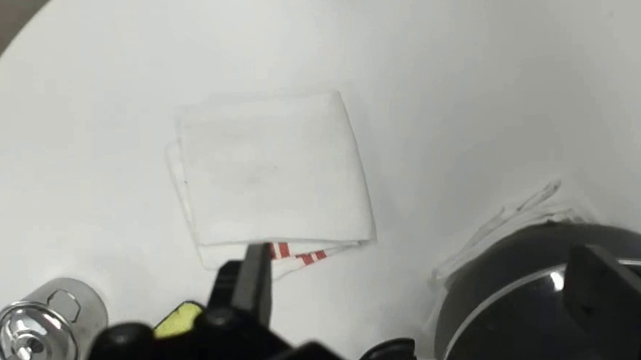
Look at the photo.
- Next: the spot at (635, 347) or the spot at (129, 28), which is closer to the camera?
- The nearer one is the spot at (635, 347).
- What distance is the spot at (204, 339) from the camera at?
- About 11 centimetres from the camera.
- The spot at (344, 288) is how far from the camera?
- 54 centimetres from the camera.
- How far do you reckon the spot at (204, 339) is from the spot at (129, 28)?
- The distance is about 47 centimetres.
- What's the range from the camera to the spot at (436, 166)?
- The camera is 50 centimetres from the spot at (436, 166).
